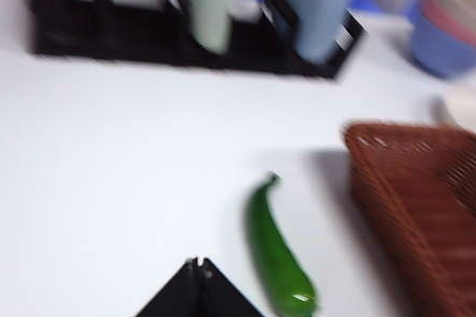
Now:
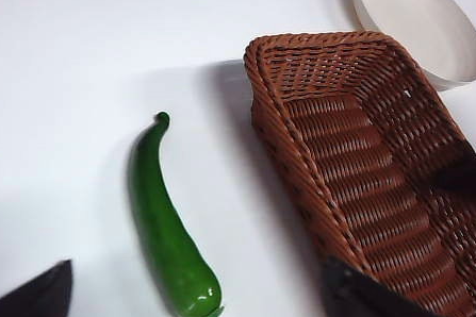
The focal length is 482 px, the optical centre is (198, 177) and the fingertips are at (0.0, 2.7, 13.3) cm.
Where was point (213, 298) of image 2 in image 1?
[311, 302]
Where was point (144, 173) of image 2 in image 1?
[257, 207]
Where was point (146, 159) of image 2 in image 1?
[258, 199]
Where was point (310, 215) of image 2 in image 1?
[401, 260]
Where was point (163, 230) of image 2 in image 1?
[271, 245]
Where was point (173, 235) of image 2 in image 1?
[278, 249]
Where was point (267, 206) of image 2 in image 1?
[362, 255]
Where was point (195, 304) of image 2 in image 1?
[296, 303]
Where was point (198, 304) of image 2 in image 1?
[299, 304]
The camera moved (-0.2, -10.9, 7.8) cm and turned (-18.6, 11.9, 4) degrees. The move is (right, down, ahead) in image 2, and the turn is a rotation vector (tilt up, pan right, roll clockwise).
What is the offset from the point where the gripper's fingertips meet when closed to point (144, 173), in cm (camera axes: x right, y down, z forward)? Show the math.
Same point in image 1: (257, 207)
Lens distortion: small
Without the rotation = (257, 207) rotated by (18.6, -11.9, -4) degrees = (152, 46)
Shift in y = 46 − 173 = -127 px
Pixels from centre = 46 − 177 = -131 px
Depth = (focal length × move down − pixels from centre × move ahead) / shift = (482 × (-10.9) − (-131) × 7.8) / (-127) = (-5253.8 − (-1021.8)) / (-127) = -4232 / (-127) = 33.3 cm
Right of the camera = (x − centre x) × depth / focal length = (144 − 198) × 33.3 / 482 = -3.7 cm
Down from the camera = (y − centre y) × depth / focal length = (173 − 177) × 33.3 / 482 = -0.3 cm
Offset = (right, down, depth) − fingertips = (-3.7, -0.3, 33.3) − (0.0, 2.7, 13.3) = (-3.7, -3.0, 20.0) cm
If I closed now, would that point be between the fingertips? no
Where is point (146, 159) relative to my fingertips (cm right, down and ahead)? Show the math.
Same point in image 1: (258, 199)
Lens distortion: small
Without the rotation = (258, 199) rotated by (18.6, -11.9, -4) degrees = (153, 38)
Shift in y = 38 − 159 = -121 px
Pixels from centre = 38 − 177 = -139 px
Depth = (focal length × move down − pixels from centre × move ahead) / shift = (482 × (-10.9) − (-139) × 7.8) / (-121) = (-5253.8 − (-1084.2)) / (-121) = -4169.6 / (-121) = 34.5 cm
Right of the camera = (x − centre x) × depth / focal length = (146 − 198) × 34.5 / 482 = -3.7 cm
Down from the camera = (y − centre y) × depth / focal length = (159 − 177) × 34.5 / 482 = -1.3 cm
Offset = (right, down, depth) − fingertips = (-3.7, -1.3, 34.5) − (0.0, 2.7, 13.3) = (-3.7, -4.0, 21.2) cm
If I closed now, would that point be between the fingertips? no
